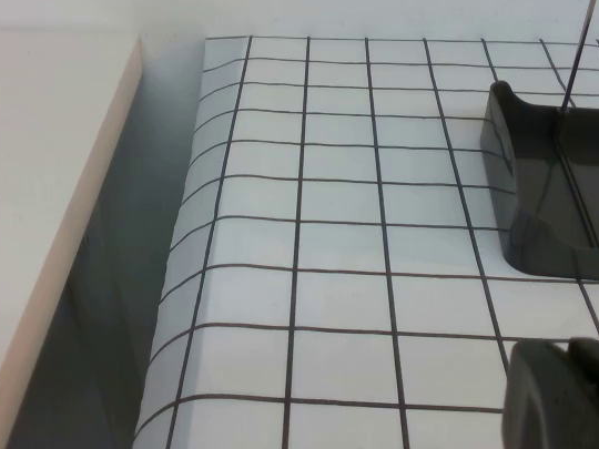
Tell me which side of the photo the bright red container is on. The container isn't bright red; it is dark grey or black, and it is on the right side.
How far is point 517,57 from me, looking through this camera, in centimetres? 55.5
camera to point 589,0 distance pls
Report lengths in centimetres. 55.5
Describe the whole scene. A white surface with a grid of dark lines fills most of the view, curving down at its left edge. A dark, open container sits on it at the right with a thin dark rod or cord running into it, and part of another dark object shows in the lower right corner. Along the left, a pale surface with a beige edge is separated from the grid by a grey-green gap.
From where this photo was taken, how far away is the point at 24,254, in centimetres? 35.4
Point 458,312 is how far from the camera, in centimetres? 34.9
